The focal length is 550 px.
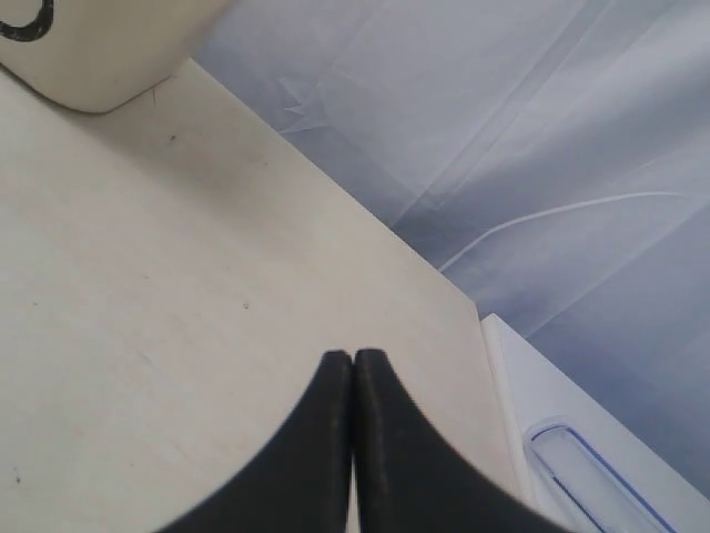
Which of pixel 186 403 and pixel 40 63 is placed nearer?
pixel 186 403

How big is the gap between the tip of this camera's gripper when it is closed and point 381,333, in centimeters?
41.7

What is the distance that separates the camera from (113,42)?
15.15 inches

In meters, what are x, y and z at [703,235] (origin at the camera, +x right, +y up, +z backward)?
(0.498, 0.010, -0.785)

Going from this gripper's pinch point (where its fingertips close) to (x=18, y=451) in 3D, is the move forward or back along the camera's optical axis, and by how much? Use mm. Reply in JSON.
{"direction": "forward", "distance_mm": 121}

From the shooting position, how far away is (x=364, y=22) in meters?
0.718

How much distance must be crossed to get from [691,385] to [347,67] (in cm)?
75.1

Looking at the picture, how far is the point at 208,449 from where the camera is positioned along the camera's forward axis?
310 millimetres

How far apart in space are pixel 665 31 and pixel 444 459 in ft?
2.475

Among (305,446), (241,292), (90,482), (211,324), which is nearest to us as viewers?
(305,446)

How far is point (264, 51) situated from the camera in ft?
2.467

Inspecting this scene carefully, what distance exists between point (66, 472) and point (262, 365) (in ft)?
0.496

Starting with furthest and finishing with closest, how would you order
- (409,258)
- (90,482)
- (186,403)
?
1. (409,258)
2. (186,403)
3. (90,482)

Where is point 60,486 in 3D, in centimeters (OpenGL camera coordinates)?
(-12.9, -10.8, -24.4)

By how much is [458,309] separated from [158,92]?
443mm

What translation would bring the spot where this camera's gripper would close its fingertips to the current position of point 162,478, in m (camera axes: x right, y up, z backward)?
(-0.096, -0.087, -0.160)

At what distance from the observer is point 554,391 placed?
28.93 inches

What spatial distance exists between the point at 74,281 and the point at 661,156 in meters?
0.727

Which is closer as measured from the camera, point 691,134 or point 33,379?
point 33,379

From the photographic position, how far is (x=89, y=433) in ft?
0.882

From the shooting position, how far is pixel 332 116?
78.3cm

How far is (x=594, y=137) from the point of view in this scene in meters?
0.740

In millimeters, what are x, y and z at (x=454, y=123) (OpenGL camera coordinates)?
(140, 166, -762)

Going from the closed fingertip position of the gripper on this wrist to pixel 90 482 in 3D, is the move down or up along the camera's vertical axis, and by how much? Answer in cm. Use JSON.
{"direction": "down", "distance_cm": 7.8}

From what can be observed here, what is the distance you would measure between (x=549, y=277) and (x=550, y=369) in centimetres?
14.4

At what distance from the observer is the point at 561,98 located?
72.2cm

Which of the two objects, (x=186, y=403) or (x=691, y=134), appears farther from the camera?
(x=691, y=134)
